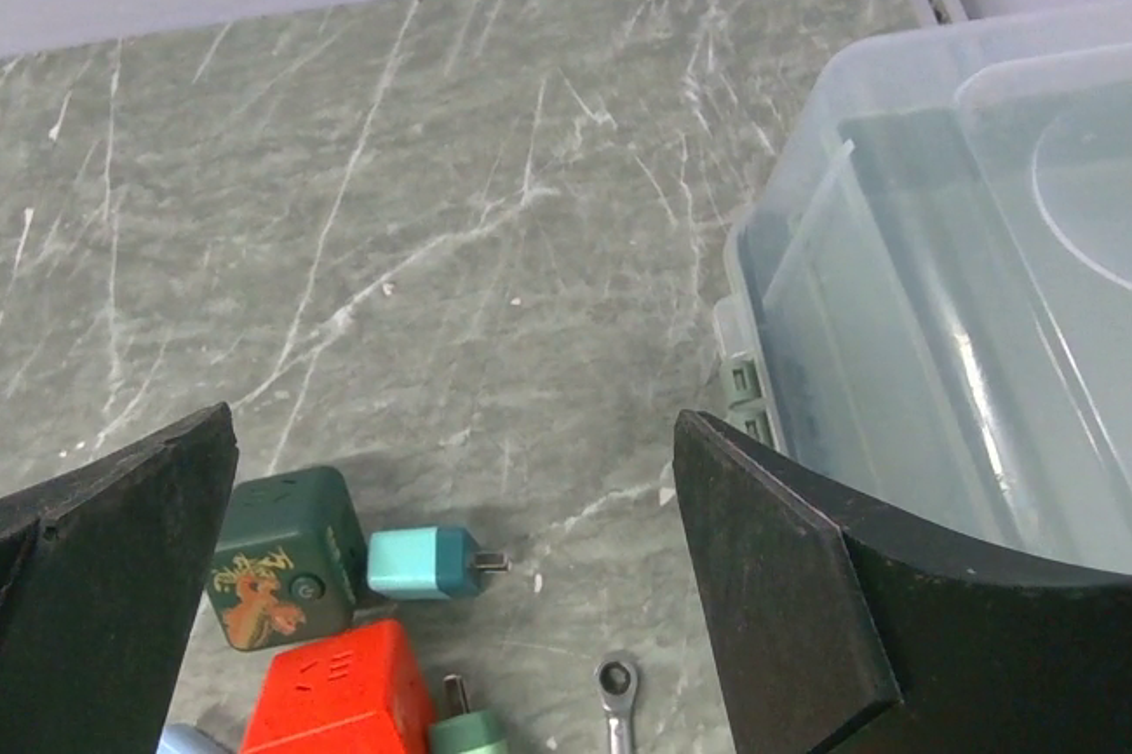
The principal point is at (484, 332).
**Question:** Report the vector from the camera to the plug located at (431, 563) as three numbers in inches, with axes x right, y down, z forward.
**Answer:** (-0.9, 4.0, 13.0)

